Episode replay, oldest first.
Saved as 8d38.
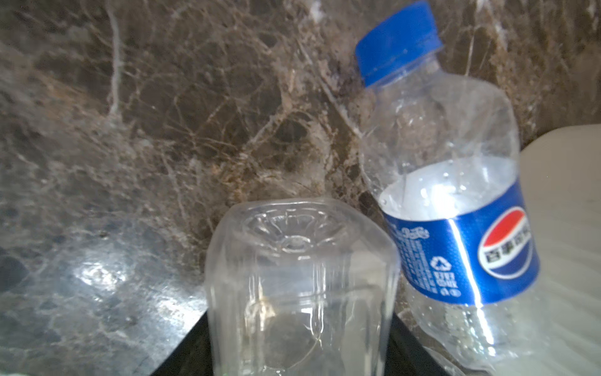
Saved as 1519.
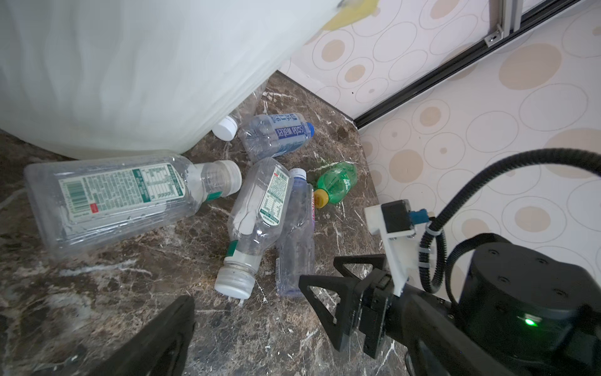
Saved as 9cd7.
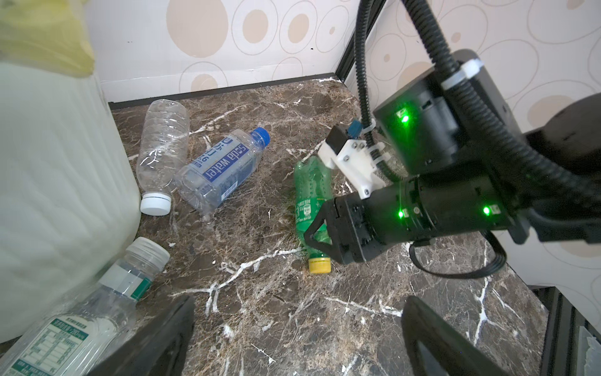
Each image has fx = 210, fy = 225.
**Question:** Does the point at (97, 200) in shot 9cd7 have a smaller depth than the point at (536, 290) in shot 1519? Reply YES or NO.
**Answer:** NO.

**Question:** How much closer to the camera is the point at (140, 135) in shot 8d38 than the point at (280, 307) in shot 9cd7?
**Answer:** 0.189 m.

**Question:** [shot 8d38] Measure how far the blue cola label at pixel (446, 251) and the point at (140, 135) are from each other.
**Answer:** Roughly 0.130 m.

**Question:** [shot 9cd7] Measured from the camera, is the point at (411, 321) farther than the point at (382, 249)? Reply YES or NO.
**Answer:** NO.

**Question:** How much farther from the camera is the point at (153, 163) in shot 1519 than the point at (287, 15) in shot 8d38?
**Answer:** 0.085 m.

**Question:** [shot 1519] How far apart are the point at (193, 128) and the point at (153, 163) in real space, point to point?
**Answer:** Roughly 0.043 m.

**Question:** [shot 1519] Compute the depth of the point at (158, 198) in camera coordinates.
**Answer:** Roughly 0.171 m.

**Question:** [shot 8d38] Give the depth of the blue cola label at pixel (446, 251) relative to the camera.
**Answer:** Roughly 0.084 m.

